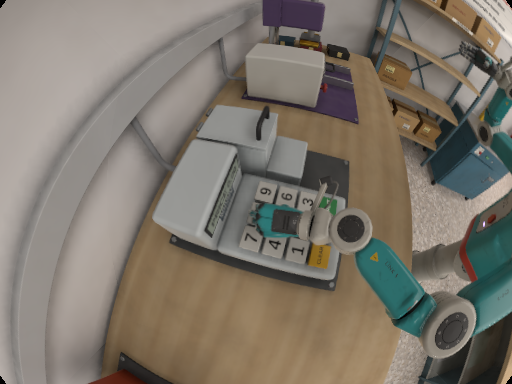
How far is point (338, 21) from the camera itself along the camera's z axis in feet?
3.127

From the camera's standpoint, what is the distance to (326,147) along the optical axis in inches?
20.03

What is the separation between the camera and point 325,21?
993mm

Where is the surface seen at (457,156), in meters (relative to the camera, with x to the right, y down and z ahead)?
(1.817, -0.320, 0.992)

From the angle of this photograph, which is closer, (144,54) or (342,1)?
(144,54)

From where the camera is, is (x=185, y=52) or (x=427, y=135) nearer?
(x=185, y=52)

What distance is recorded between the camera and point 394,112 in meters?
1.249

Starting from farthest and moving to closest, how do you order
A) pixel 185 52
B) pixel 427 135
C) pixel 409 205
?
pixel 427 135
pixel 409 205
pixel 185 52

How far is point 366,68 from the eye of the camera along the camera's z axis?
77.9 cm

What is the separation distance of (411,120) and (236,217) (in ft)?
5.801

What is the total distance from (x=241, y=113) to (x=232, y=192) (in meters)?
0.176

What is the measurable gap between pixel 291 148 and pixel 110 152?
395 millimetres

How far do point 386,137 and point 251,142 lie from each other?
0.503 m

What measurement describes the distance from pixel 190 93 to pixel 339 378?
83.7cm

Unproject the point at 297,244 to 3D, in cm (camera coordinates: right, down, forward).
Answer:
(7.6, 9.6, 33.4)

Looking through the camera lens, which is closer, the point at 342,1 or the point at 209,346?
the point at 209,346

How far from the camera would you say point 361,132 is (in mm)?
539

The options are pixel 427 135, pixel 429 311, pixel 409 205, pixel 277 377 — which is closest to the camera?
pixel 429 311

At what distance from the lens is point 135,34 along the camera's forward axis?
0.225 meters

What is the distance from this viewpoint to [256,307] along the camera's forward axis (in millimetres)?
334

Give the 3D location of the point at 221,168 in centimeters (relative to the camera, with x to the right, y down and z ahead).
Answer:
(-5.8, -4.0, 31.6)

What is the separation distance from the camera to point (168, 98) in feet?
1.342

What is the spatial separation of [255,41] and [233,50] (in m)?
0.329
